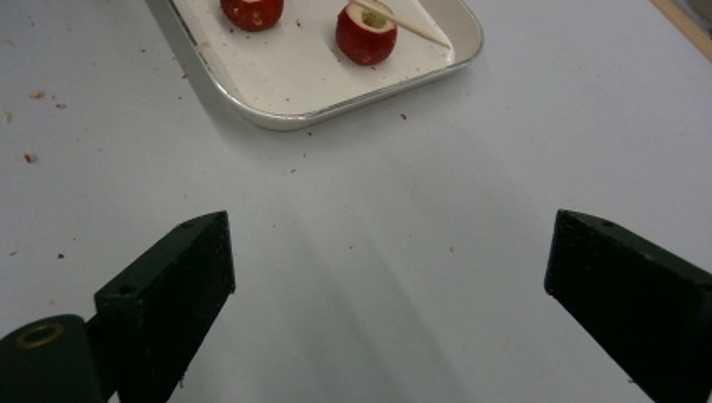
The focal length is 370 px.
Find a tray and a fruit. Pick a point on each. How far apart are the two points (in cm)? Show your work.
Tray: at (281, 71), depth ~ 17.4 cm
Fruit: at (366, 32), depth ~ 17.1 cm
Difference in the image plane ~ 4.4 cm
Depth difference = 17.4 - 17.1 = 0.3 cm
Distance = sqrt(difference in the image plane**2 + depth difference**2) = sqrt(4.4**2 + 0.3**2) = 4.4 cm
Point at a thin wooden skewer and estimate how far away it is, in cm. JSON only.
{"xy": [424, 34], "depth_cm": 21.2}
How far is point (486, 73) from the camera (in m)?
0.218
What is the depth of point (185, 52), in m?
0.167
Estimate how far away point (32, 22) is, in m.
0.153
